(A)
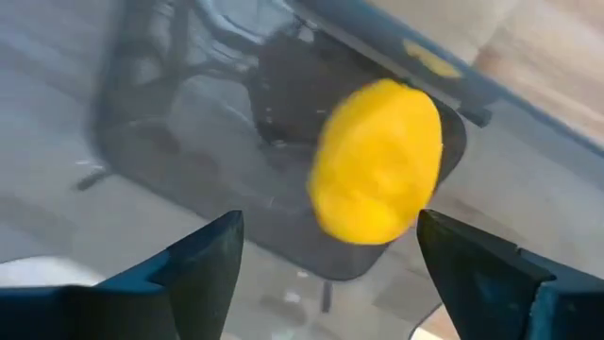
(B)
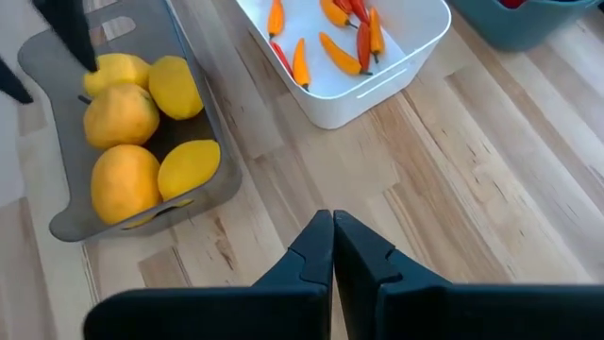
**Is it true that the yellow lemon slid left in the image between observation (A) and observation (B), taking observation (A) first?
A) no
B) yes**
B

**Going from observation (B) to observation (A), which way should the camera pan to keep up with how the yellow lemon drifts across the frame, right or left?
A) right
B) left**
A

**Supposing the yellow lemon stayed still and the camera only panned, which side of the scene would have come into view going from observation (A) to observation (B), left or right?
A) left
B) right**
B

